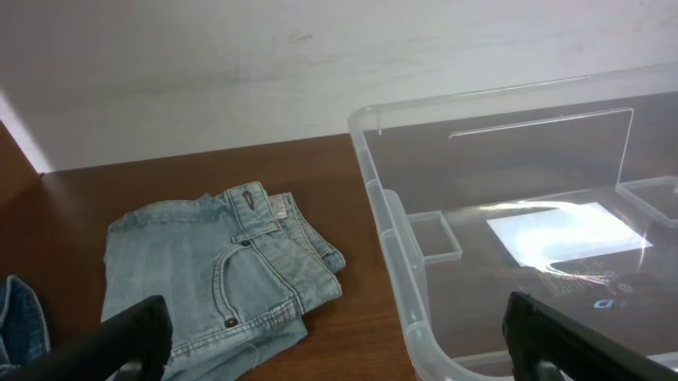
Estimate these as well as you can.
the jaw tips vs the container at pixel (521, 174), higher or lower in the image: lower
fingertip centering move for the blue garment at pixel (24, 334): 26 centimetres to the left, 16 centimetres down
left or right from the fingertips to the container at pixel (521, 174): right
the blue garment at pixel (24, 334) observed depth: 28 centimetres
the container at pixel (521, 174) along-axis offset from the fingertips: 28 centimetres
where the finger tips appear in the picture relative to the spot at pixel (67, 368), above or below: above
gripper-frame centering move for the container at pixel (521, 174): 20 centimetres to the right, 8 centimetres down
